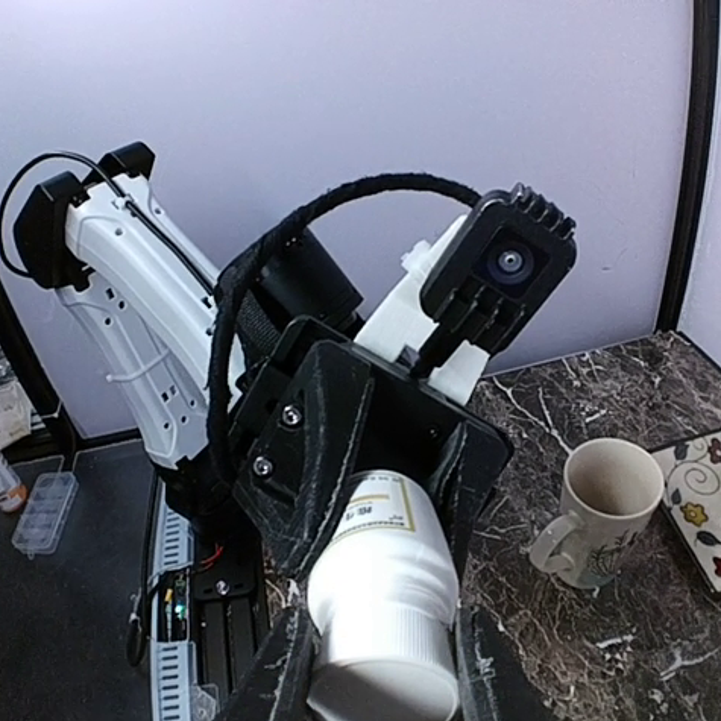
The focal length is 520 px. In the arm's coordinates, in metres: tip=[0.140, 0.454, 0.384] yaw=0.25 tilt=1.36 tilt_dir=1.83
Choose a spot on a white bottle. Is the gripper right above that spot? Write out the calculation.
White bottle: at (384, 588)
Going straight down, the gripper lands at: (384, 629)
Gap right in the picture ~ 0.001 m
Gap up in the picture ~ 0.005 m
Picture right, in the arm's axes = (cos(yaw), sin(yaw)) = (cos(0.25), sin(0.25)) = (0.969, 0.247)
Picture up, in the arm's axes = (-sin(yaw), cos(yaw)) = (-0.247, 0.969)
Move = gap right * picture right + gap up * picture up = 0.001 * (0.969, 0.247) + 0.005 * (-0.247, 0.969) = (0.000, 0.005) m
New position = tip + move = (0.140, 0.454) + (0.000, 0.005) = (0.140, 0.459) m
Distance to move = sqrt(0.000**2 + 0.005**2) = 0.005 m
Lined up (within 0.02 m)? 0.005 < 0.02, so yes
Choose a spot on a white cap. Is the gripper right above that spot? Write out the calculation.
White cap: at (384, 674)
Going straight down, the gripper lands at: (384, 629)
Gap right in the picture ~ 0.001 m
Gap up in the picture ~ -0.014 m
Picture right, in the arm's axes = (cos(yaw), sin(yaw)) = (cos(0.25), sin(0.25)) = (0.969, 0.247)
Picture up, in the arm's axes = (-sin(yaw), cos(yaw)) = (-0.247, 0.969)
Move = gap right * picture right + gap up * picture up = 0.001 * (0.969, 0.247) + (-0.014) * (-0.247, 0.969) = (0.004, -0.013) m
New position = tip + move = (0.140, 0.454) + (0.004, -0.013) = (0.144, 0.441) m
Distance to move = sqrt(0.004**2 + (-0.013)**2) = 0.014 m
Lined up (within 0.02 m)? 0.014 < 0.02, so yes
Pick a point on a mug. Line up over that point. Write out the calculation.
Mug: at (613, 484)
Going straight down, the gripper lands at: (384, 629)
Gap right in the picture ~ 0.197 m
Gap up in the picture ~ 0.246 m
Picture right, in the arm's axes = (cos(yaw), sin(yaw)) = (cos(0.25), sin(0.25)) = (0.969, 0.247)
Picture up, in the arm's axes = (-sin(yaw), cos(yaw)) = (-0.247, 0.969)
Move = gap right * picture right + gap up * picture up = 0.197 * (0.969, 0.247) + 0.246 * (-0.247, 0.969) = (0.130, 0.287) m
New position = tip + move = (0.140, 0.454) + (0.130, 0.287) = (0.270, 0.741) m
Distance to move = sqrt(0.130**2 + 0.287**2) = 0.315 m
Lined up already (within 0.02 m)? 0.315 >= 0.02, so no
